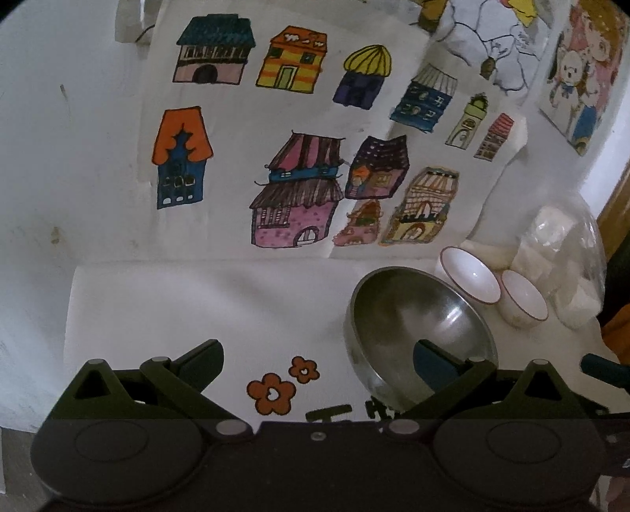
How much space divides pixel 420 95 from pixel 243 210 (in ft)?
0.571

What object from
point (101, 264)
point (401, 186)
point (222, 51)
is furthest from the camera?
point (401, 186)

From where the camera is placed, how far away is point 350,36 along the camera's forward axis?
15.1 centimetres

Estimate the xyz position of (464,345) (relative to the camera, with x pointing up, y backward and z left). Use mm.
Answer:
(-60, -210, -117)

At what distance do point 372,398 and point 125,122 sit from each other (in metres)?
0.257

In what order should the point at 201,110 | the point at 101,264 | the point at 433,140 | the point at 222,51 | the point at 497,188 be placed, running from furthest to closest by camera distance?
the point at 497,188, the point at 433,140, the point at 101,264, the point at 201,110, the point at 222,51

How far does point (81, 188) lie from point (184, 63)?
0.116 meters

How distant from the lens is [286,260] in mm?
275

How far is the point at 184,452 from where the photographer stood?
4.6cm

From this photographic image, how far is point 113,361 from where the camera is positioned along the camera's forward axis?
0.156 meters

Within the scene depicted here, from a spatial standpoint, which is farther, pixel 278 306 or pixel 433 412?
pixel 278 306

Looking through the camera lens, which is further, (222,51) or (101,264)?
(101,264)

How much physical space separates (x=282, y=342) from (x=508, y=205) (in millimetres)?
361

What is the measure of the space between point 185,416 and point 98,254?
0.213 metres

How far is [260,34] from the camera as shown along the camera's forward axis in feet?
0.447

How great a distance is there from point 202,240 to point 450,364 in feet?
0.682

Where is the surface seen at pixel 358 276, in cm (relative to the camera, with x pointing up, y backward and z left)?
(-0.5, -28.9, -4.0)

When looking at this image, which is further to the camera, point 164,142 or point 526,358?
point 526,358

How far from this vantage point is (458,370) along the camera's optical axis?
95 mm

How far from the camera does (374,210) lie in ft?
0.905

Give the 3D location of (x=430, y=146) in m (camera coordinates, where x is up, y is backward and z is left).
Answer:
(0.116, -0.243, -0.104)

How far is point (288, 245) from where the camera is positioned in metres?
0.273

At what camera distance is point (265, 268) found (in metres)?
0.259
